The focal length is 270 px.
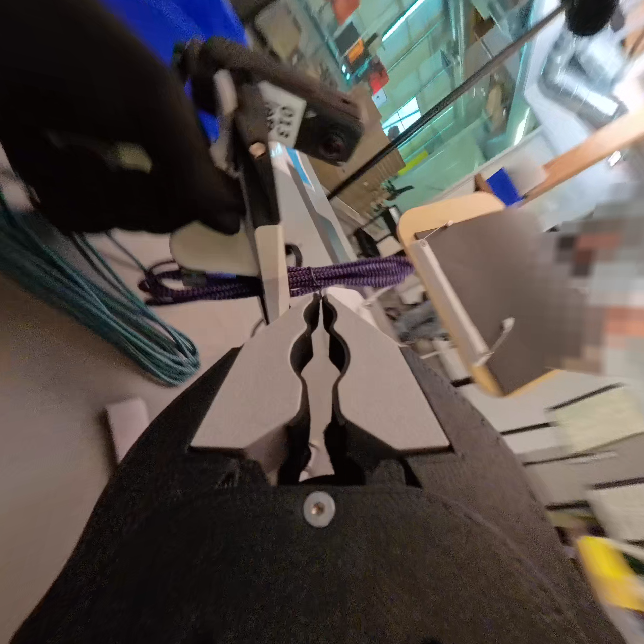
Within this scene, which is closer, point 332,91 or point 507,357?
point 332,91

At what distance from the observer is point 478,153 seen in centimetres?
443.4

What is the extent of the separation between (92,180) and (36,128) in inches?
1.11

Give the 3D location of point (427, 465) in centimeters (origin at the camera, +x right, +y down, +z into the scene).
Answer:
(2.4, 3.2, 6.0)

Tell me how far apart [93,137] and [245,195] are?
0.074m

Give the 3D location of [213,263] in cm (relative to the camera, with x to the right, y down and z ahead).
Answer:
(-5.9, -3.2, 14.7)

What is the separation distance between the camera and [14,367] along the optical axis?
0.143 meters

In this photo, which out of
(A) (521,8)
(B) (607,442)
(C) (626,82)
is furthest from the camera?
(A) (521,8)

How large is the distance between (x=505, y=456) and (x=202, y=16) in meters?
0.645

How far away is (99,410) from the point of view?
6.42 inches

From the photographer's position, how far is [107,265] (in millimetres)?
191

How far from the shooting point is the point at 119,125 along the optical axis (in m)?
0.126

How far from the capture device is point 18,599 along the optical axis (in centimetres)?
11.4

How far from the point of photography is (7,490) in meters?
0.124

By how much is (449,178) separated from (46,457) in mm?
5685

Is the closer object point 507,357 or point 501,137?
point 507,357

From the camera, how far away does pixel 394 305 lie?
3.744 meters
